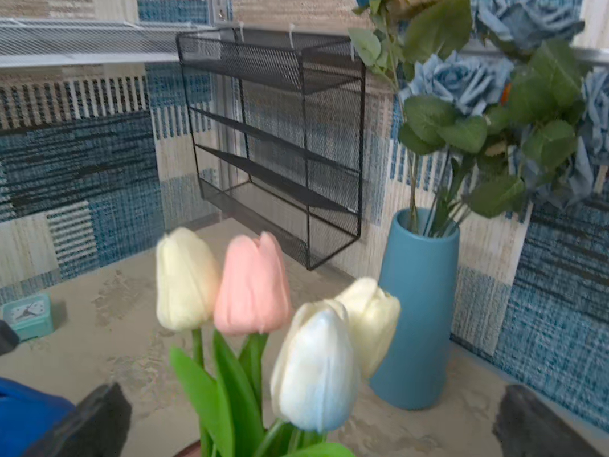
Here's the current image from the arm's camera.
If this photo were rotated a quarter turn clockwise, which part would the vase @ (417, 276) end up in, top or bottom?
bottom
If a robot misplaced the white tulip @ (315, 374) onto the vase's location, which direction in the image fixes it, left or right?
left
If the arm drove the camera straight at either of the pink tulip @ (254, 293) or the vase at the same speed, which would leave less time to stop before impact?
the pink tulip
If the robot turned its wrist camera as little as possible so that the cream tulip @ (186, 262) ended up dead centre, would it turn right or left?
left
To put a marker next to the cream tulip @ (186, 262) on the side nearest the white tulip @ (315, 374), should it go on the left or right of the cream tulip @ (186, 262) in the photo?
right
